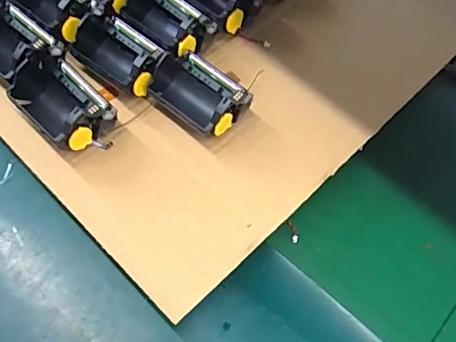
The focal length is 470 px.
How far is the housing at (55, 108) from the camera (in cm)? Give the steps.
Endpoints: (21, 64), (98, 141)
Actual span ≈ 8.3 cm
Span in pixels = sqrt((98 - 21)^2 + (141 - 64)^2) = 109 px
Depth = focal length * actual span / span in pixels = 470 * 8.3 / 109 = 35.8 cm
